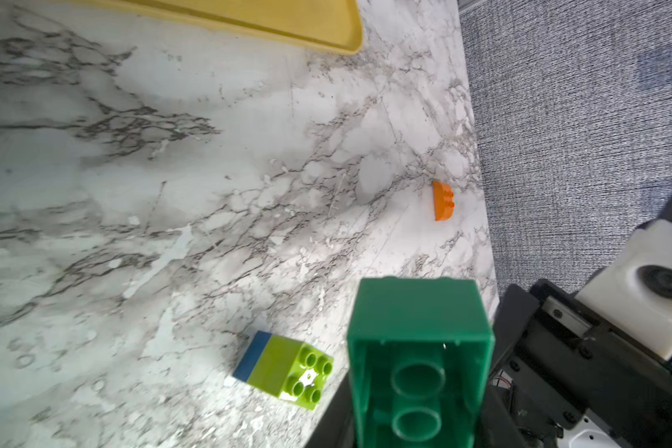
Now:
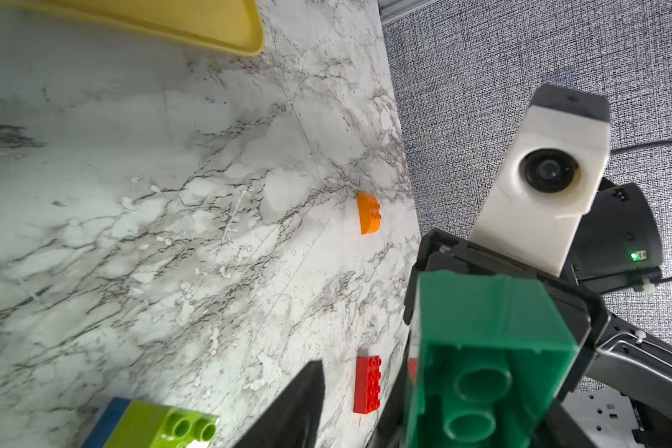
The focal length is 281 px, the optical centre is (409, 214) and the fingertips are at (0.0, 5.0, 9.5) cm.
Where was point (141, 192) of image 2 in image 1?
[276, 171]
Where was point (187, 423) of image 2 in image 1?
[314, 357]
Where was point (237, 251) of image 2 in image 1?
[338, 226]
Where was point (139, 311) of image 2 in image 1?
[273, 267]
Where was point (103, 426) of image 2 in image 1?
[252, 351]
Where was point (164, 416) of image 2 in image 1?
[298, 347]
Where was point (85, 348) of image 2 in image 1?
[242, 290]
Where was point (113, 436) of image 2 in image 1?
[261, 359]
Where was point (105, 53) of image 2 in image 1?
[255, 59]
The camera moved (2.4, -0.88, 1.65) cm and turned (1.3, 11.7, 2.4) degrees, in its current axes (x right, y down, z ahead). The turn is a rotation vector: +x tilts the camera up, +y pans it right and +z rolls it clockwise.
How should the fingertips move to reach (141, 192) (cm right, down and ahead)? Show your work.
Same point in image 1: (276, 171)
Lens distortion: small
With the camera's turn undone = (276, 171) rotated by (-1.3, -11.7, -2.4) degrees = (196, 180)
Parallax in x = 196 − 141 = 55 px
Pixels from centre = 196 − 409 = -213 px
Depth = (focal length × move right − pixels from centre × move ahead) / parallax = (281 × 2.4 − (-213) × 1.65) / 55 = (674.4 − (-351.45)) / 55 = 1025.85 / 55 = 18.7 cm
Right of the camera ≈ -18.0 cm
Down from the camera ≈ -1.4 cm
Offset = (right, down, depth) − fingertips = (-18.0, -1.4, 18.7) − (0.0, 5.0, 9.5) = (-18.0, -6.4, 9.2) cm
Would closing now pinch that exact spot? no
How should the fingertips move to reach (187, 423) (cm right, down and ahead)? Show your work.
Same point in image 1: (314, 357)
Lens distortion: small
With the camera's turn undone = (314, 357) rotated by (-1.3, -11.7, -2.4) degrees = (250, 385)
Parallax in x = 250 − 187 = 63 px
Pixels from centre = 250 − 409 = -159 px
Depth = (focal length × move right − pixels from centre × move ahead) / parallax = (281 × 2.4 − (-159) × 1.65) / 63 = (674.4 − (-262.35)) / 63 = 936.75 / 63 = 14.9 cm
Right of the camera ≈ -11.9 cm
Down from the camera ≈ 10.4 cm
Offset = (right, down, depth) − fingertips = (-11.9, 10.4, 14.9) − (0.0, 5.0, 9.5) = (-11.9, 5.4, 5.4) cm
Would closing now pinch that exact spot? no
